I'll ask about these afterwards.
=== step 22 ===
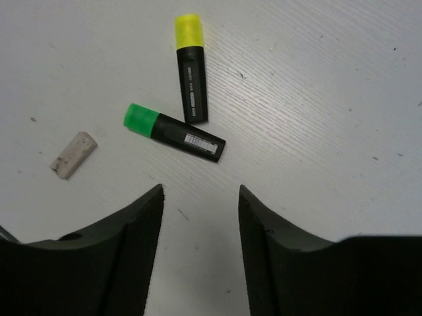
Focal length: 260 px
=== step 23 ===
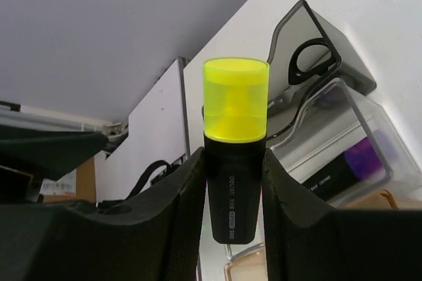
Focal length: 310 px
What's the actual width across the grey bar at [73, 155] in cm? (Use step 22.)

approx. 2.3 centimeters

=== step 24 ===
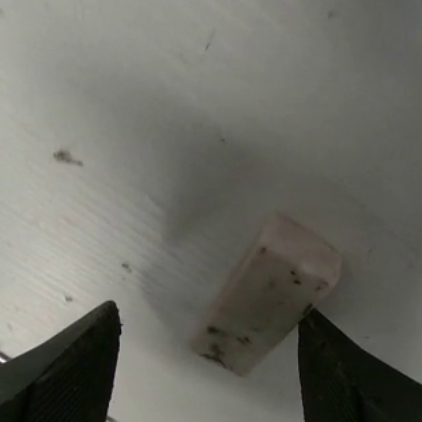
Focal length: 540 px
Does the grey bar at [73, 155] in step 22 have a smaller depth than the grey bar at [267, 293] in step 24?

no

